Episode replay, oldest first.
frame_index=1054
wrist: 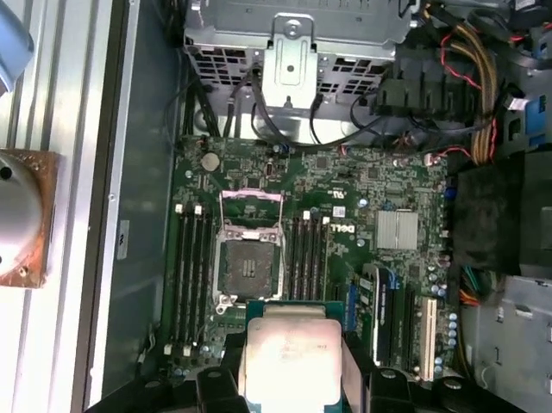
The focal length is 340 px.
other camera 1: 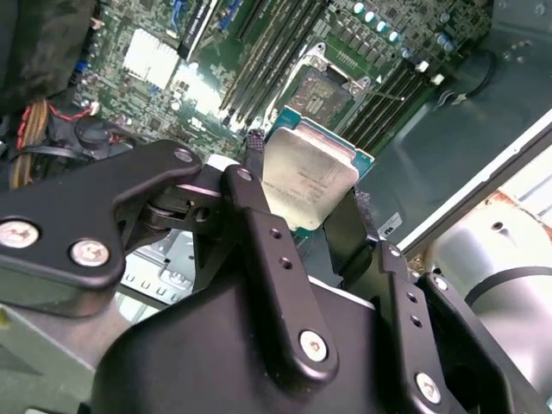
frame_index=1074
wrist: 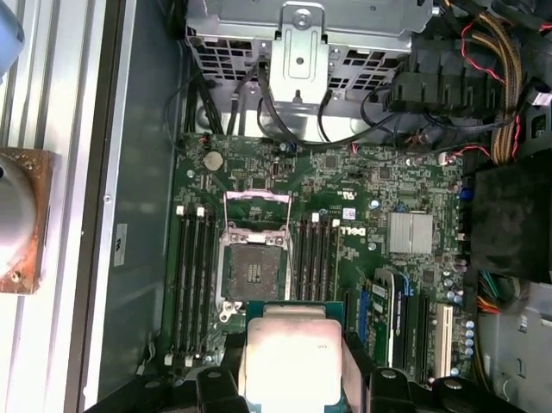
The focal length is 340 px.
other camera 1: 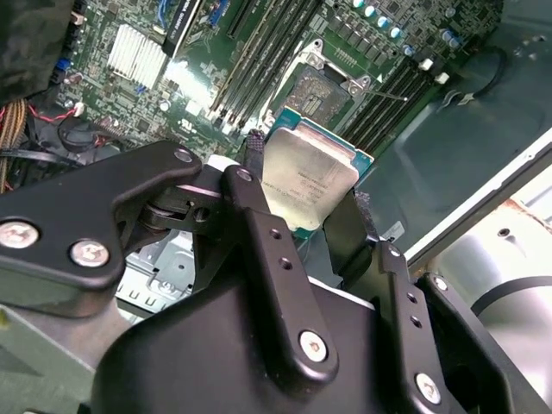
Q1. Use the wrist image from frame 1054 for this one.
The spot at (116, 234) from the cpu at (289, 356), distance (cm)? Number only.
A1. 14.6

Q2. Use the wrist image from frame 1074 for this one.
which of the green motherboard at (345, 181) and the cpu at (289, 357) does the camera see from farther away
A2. green motherboard

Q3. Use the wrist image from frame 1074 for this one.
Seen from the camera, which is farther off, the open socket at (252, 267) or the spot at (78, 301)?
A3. open socket at (252, 267)

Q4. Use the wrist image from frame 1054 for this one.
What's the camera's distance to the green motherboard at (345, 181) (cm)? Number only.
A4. 38.2

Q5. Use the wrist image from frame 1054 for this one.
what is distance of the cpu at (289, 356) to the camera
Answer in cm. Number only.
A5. 15.0

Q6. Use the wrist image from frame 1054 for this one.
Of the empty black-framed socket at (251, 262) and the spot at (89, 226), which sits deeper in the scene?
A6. empty black-framed socket at (251, 262)

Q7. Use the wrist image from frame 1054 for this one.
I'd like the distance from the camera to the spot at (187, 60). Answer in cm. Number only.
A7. 39.7

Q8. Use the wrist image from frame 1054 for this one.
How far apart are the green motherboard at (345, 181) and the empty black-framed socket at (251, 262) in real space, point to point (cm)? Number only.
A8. 13.8

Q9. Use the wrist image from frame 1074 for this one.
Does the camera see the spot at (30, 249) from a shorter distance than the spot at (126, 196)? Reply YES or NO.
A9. NO

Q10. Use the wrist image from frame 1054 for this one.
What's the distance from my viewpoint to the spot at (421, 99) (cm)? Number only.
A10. 31.3

